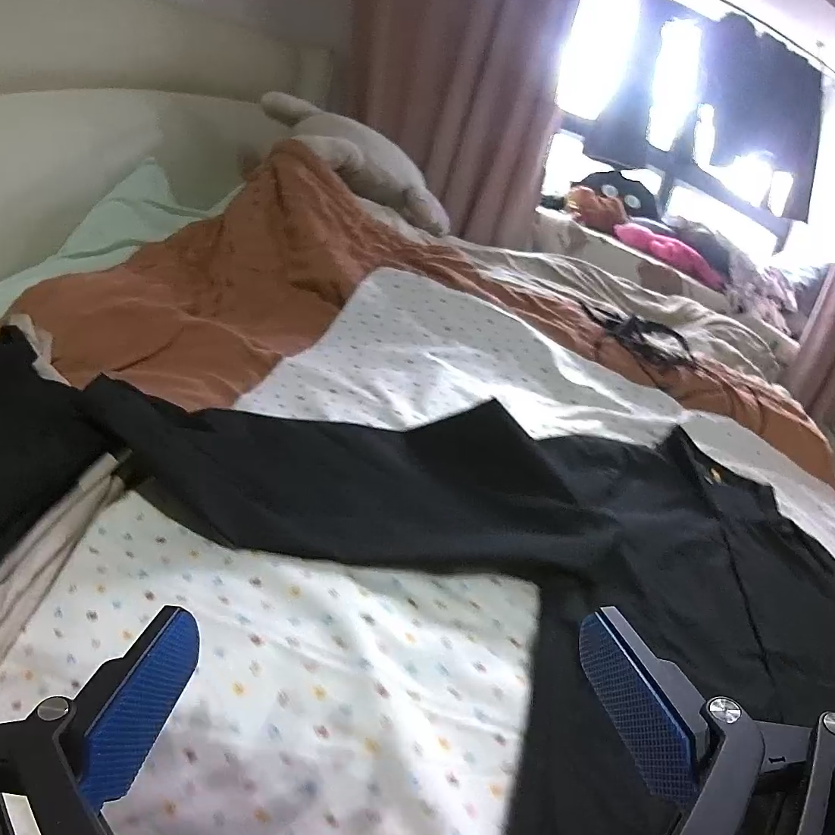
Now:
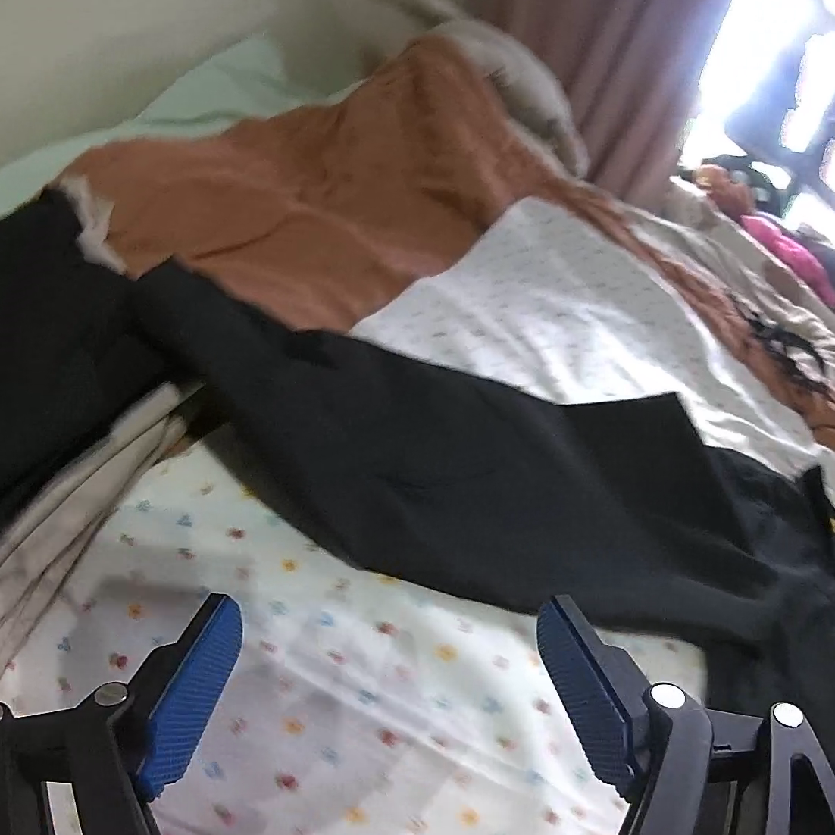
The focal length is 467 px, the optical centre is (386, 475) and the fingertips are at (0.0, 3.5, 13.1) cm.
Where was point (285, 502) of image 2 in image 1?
[190, 519]
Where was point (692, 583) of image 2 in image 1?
[514, 533]
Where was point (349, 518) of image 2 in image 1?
[231, 523]
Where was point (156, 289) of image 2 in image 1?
[93, 395]
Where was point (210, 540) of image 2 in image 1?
[144, 546]
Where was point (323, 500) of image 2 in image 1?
[213, 515]
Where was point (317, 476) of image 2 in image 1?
[203, 496]
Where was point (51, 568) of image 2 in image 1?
[49, 564]
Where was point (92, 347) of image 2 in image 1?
[54, 430]
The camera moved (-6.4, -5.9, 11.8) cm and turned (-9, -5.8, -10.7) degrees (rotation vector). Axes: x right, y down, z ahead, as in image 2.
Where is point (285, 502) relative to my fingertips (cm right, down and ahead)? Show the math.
Same point in image 1: (190, 519)
Lens distortion: small
Without the rotation = (190, 519) rotated by (9, 5.8, 10.7) degrees = (245, 414)
Shift in y = 414 - 502 = -88 px
Pixels from centre = 414 - 475 = -61 px
Depth = (focal length * move down - pixels from centre * move ahead) / shift = (467 * (-5.9) - (-61) * 11.8) / (-88) = (-2755.3 - (-719.8)) / (-88) = -2035.5 / (-88) = 23.1 cm
Right of the camera = (x - centre x) * depth / focal length = (285 - 386) * 23.1 / 467 = -5.0 cm
Down from the camera = (y - centre y) * depth / focal length = (502 - 475) * 23.1 / 467 = 1.3 cm
Offset = (right, down, depth) - fingertips = (-5.0, 1.3, 23.1) - (0.0, 3.5, 13.1) = (-5.0, -2.2, 10.0) cm
Between the fingers? no
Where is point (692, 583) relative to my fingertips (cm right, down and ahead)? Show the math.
Same point in image 1: (514, 533)
Lens distortion: too large to triangulate
Depth: about 25.3 cm
Right of the camera: about 20.1 cm
Down from the camera: about 7.1 cm
Offset = (right, down, depth) - fingertips = (20.1, 7.1, 25.3) - (0.0, 3.5, 13.1) = (20.1, 3.6, 12.2) cm
Between the fingers? no
